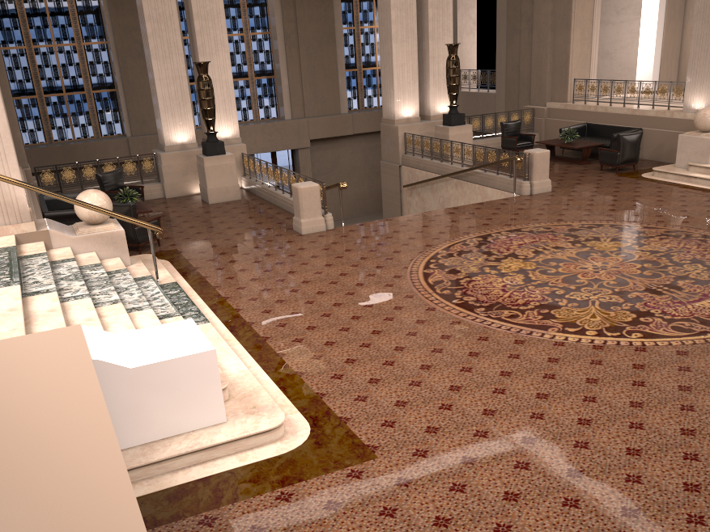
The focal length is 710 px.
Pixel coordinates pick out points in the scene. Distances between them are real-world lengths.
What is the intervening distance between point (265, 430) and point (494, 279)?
4676 mm

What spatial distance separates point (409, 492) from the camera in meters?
4.98

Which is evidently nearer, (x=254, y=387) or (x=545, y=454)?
(x=545, y=454)

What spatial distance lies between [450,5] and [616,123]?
16.5 feet

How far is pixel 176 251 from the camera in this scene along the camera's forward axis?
11.8m

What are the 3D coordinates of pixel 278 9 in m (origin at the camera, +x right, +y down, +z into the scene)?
(-2.39, -8.03, 23.37)

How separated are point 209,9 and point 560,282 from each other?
10.6 meters

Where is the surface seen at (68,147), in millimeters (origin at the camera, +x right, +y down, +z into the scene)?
(-8367, -3431, 21352)

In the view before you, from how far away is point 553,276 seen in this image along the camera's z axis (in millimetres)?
9409

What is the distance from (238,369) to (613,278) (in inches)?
200

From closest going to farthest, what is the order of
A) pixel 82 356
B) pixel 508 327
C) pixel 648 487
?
pixel 648 487
pixel 82 356
pixel 508 327

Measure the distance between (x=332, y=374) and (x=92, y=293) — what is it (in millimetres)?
3019

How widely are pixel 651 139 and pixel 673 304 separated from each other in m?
9.84

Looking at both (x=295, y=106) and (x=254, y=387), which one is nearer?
(x=254, y=387)

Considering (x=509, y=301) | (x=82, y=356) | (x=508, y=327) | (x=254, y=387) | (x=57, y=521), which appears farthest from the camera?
(x=509, y=301)

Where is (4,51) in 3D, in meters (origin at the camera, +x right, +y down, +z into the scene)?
(-9.90, -6.03, 20.94)

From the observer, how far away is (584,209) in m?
12.8

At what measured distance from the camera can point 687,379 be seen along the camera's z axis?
6.38 meters

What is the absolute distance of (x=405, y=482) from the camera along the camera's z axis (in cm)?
511

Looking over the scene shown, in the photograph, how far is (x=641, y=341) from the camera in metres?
7.25

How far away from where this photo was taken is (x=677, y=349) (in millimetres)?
6992

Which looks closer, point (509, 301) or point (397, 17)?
point (509, 301)

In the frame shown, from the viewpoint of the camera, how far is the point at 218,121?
653 inches
